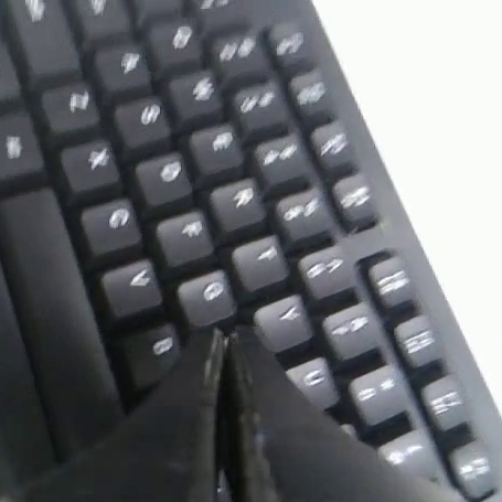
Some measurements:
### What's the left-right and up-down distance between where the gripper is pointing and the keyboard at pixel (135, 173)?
2.5 centimetres to the left, then 3.7 centimetres up

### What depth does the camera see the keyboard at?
15.9 centimetres

